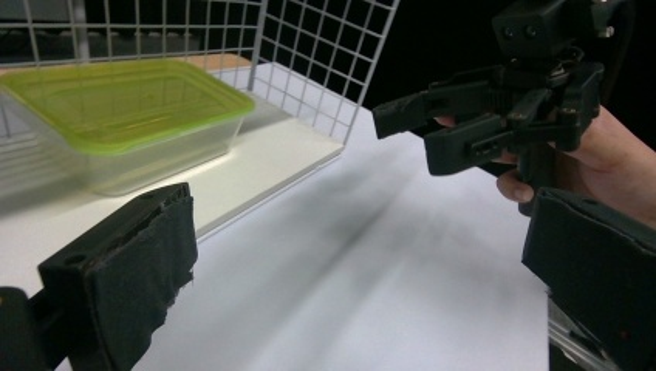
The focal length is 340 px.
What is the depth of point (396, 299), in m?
0.26
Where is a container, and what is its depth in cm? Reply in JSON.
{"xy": [143, 102], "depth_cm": 29.3}
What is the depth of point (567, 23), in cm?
19.3
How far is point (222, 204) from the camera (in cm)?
25.9
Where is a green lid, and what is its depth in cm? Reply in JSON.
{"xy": [119, 105], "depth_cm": 28.0}
